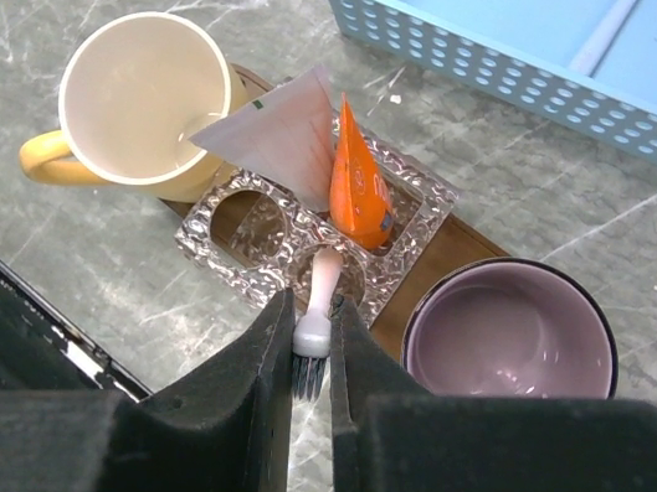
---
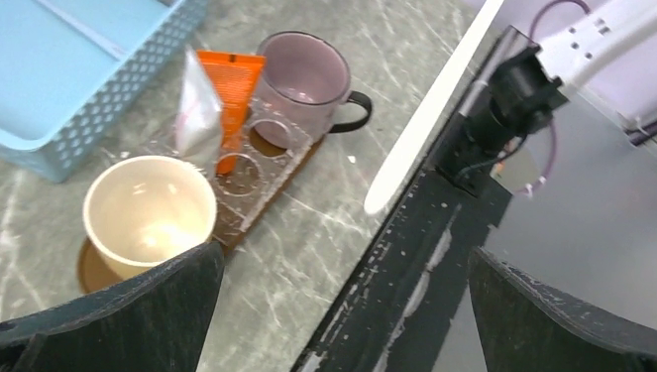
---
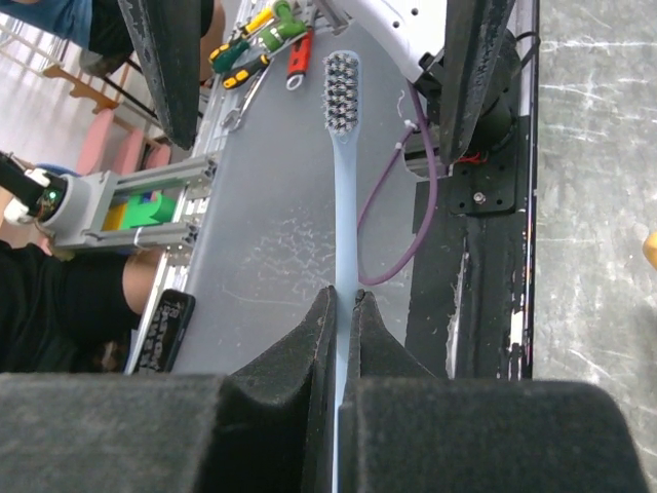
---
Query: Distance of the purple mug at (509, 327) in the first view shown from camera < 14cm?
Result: no
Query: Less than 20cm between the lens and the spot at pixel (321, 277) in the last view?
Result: no
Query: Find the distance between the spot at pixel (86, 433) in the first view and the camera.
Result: It's about 3.4cm away.
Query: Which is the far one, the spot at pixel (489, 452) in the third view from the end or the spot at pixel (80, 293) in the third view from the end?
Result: The spot at pixel (80, 293) in the third view from the end is deeper.
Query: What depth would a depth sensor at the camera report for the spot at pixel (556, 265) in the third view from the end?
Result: That's 33.5cm.
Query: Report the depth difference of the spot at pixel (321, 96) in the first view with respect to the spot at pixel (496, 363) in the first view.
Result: I'd say -13.1cm.
